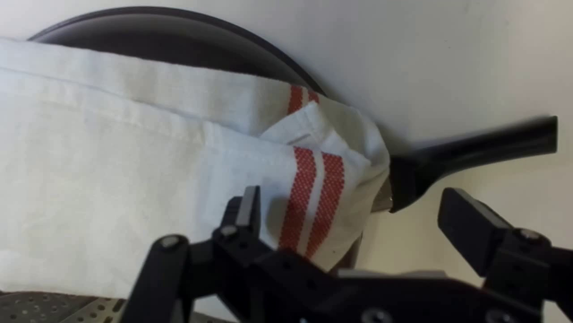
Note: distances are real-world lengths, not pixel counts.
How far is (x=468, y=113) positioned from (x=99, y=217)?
0.975 feet

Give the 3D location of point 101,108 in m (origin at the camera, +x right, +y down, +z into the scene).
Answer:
(-0.103, -0.030, 0.182)

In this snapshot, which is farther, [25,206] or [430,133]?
[430,133]

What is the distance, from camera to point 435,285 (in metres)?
0.094

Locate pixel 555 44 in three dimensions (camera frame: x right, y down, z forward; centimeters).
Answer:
(23.2, -10.2, 28.4)

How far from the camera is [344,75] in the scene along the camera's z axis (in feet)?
0.874

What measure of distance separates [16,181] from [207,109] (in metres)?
0.116

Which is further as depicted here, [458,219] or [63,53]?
[63,53]

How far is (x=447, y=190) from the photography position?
15.8cm

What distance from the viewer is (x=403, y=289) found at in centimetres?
9.2

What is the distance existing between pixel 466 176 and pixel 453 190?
17.3 centimetres

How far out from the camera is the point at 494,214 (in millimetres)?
132

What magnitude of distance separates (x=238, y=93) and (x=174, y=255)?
0.373 feet

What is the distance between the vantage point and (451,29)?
269 millimetres

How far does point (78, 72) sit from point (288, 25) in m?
0.147

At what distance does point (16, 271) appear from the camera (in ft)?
0.650

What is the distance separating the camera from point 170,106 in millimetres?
187

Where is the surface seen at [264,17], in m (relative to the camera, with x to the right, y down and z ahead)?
(-0.017, -0.110, 0.248)

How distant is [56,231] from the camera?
199 millimetres

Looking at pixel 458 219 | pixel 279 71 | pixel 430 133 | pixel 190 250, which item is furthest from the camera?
pixel 430 133

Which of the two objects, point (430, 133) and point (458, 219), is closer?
point (458, 219)

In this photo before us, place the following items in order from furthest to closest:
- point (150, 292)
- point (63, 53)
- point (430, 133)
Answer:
point (430, 133) > point (63, 53) > point (150, 292)

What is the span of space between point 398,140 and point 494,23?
0.404ft
